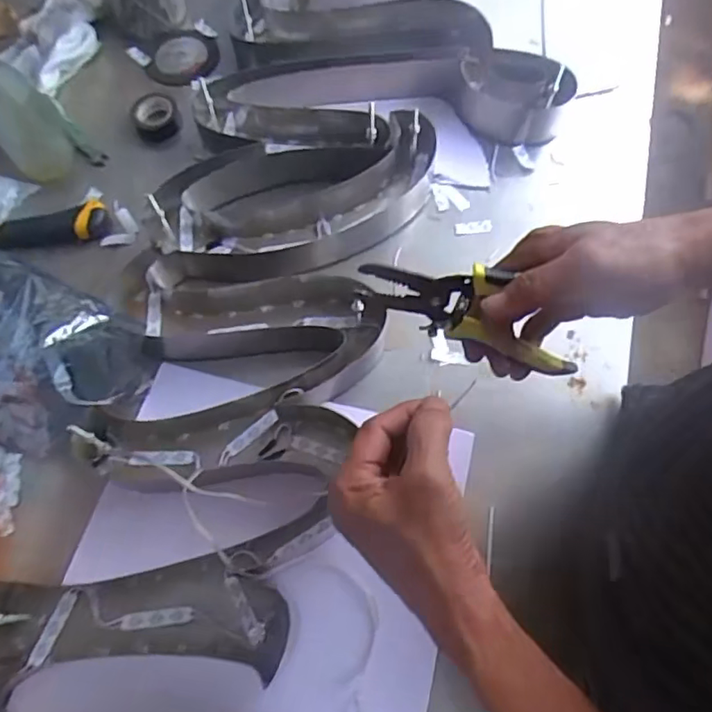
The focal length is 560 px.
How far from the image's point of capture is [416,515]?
284 millimetres

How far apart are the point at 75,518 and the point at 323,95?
0.54m

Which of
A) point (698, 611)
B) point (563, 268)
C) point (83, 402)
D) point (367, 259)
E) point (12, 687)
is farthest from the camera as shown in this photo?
point (367, 259)

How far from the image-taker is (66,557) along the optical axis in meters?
0.53

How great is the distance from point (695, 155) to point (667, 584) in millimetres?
1754

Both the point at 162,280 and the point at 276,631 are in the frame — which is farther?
the point at 162,280

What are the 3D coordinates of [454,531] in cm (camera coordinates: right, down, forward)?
(5.0, 9.0, 28.5)

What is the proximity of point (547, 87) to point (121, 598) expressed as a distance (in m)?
0.68

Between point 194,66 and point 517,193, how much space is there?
1.520 ft

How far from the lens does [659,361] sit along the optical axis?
0.64 m

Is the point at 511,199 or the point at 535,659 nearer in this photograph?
the point at 535,659

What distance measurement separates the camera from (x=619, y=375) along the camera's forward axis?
0.54m

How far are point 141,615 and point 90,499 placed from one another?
13.8 centimetres

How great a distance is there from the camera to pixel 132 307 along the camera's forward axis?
1.942ft

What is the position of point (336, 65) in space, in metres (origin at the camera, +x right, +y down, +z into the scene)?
(-0.022, -0.332, 0.637)

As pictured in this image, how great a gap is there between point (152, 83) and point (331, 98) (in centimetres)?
23.0

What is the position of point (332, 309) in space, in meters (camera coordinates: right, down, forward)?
(-0.025, -0.048, 0.581)

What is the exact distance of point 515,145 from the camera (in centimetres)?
65.2

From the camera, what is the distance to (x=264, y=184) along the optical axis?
2.028 feet

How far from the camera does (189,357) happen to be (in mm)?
559

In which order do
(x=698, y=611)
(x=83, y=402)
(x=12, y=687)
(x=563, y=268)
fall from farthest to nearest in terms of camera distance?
(x=83, y=402) > (x=12, y=687) > (x=563, y=268) > (x=698, y=611)

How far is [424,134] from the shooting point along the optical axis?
0.61m

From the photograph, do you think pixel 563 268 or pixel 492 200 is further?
pixel 492 200
